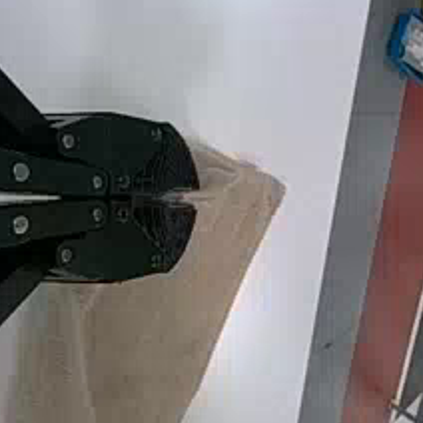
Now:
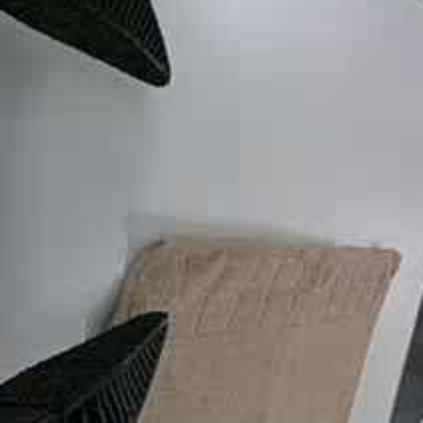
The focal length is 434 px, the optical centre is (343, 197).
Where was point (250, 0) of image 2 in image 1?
out of view
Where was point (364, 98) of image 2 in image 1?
out of view
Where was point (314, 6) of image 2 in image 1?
out of view
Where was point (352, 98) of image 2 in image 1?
out of view
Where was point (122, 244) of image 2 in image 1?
out of view
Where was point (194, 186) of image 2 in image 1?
out of view
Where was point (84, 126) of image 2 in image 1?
out of view
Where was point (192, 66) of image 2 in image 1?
out of view
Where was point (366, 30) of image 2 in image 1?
out of view
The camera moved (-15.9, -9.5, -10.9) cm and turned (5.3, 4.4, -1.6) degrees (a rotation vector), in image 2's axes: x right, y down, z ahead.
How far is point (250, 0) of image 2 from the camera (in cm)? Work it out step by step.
In image 1: out of view, so can't triangulate
Estimated depth: about 23.4 cm
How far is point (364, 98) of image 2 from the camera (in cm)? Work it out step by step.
In image 1: out of view, so can't triangulate
Estimated depth: about 35.5 cm
